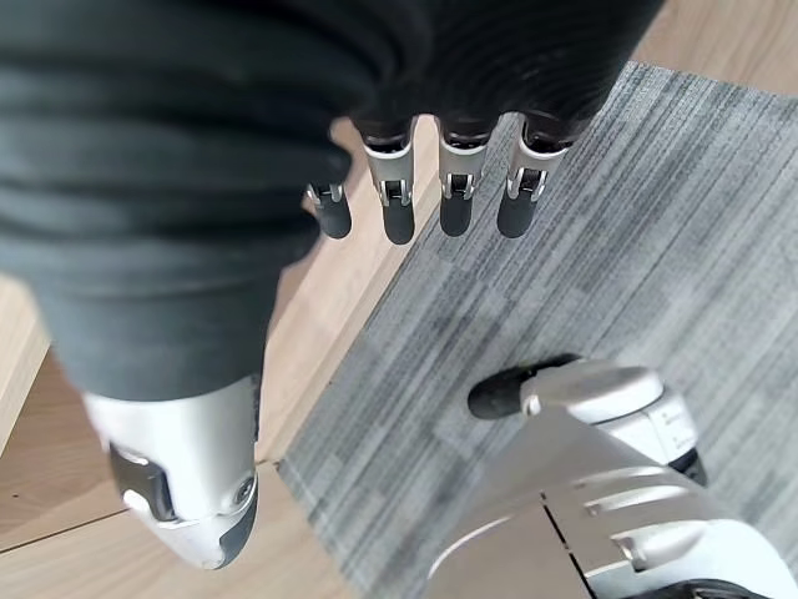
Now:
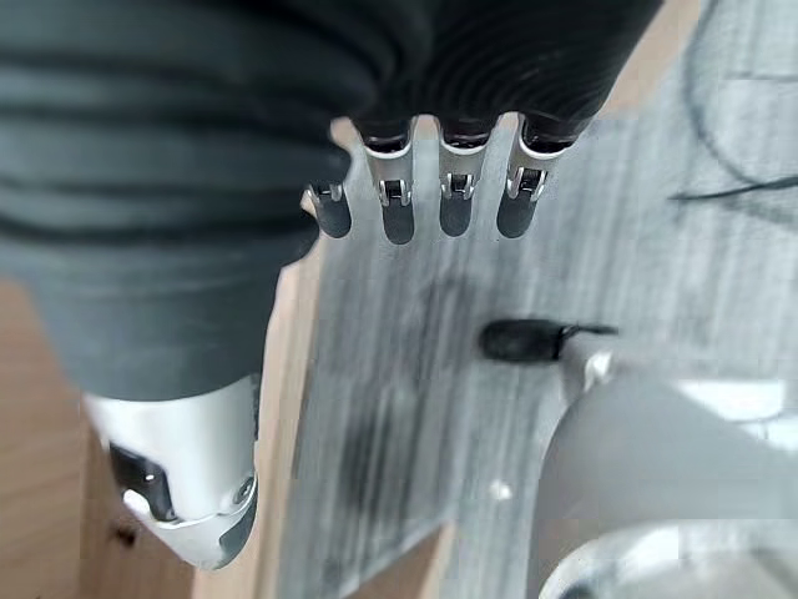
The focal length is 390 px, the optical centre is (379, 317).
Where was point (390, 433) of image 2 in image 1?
[465, 323]
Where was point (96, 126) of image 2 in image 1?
on the gripper
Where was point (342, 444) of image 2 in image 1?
[416, 317]
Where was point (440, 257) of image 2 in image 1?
[589, 179]
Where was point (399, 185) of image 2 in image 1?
on the gripper
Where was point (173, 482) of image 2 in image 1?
on the gripper
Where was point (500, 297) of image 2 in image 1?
[632, 235]
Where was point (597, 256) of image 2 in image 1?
[750, 228]
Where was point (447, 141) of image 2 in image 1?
on the gripper
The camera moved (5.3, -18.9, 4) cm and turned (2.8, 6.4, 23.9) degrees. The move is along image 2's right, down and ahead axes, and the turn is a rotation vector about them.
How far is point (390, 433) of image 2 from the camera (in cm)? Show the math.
Same point in image 1: (465, 323)
Lens distortion: small
With the camera's turn undone = (465, 323) rotated by (-2.8, -6.4, -23.9) degrees = (420, 315)
Shift in y = 315 - 433 = -118 px
Pixels from centre = 315 - 317 = -2 px
Depth = (focal length * move down - pixels from centre * move ahead) / shift = (390 * (-18.9) - (-2) * 4) / (-118) = (-7371 - (-8)) / (-118) = -7363 / (-118) = 62.4 cm
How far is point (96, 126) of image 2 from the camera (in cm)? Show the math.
Same point in image 1: it moves with the camera, so can't triangulate
Depth by eye ~ 3.9 cm
